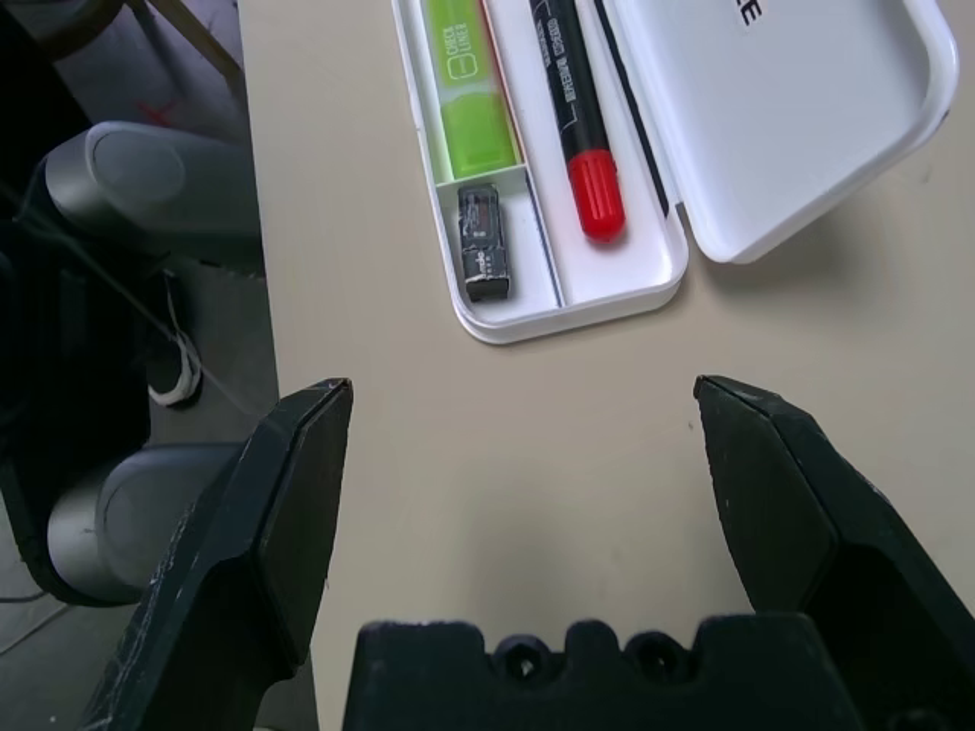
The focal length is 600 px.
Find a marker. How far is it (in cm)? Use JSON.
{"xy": [590, 163], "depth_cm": 22.5}
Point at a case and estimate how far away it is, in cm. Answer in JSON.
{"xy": [767, 107], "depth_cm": 18.5}
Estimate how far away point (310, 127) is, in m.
0.258
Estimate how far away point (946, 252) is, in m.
0.217
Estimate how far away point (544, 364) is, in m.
0.221
